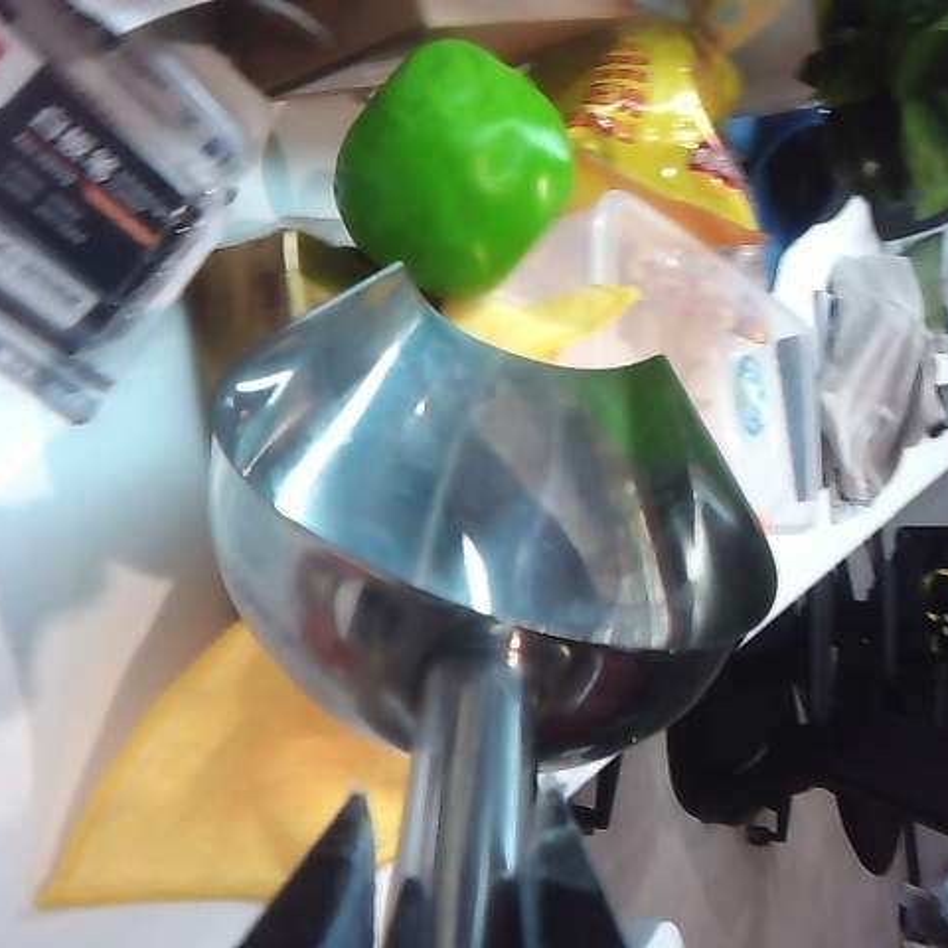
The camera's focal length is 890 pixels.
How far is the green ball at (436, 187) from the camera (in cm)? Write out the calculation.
Physical size ≈ 7.8 cm
Endpoints: (374, 260), (530, 81)
Size in the image = sqrt((530 - 374)^2 + (260 - 81)^2) = 237 px
Depth = focal length * physical size / size in the image = 890 * 7.8 / 237 = 29.3 cm
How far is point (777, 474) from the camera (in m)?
0.834
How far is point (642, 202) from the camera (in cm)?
39.4
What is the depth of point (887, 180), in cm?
53.3
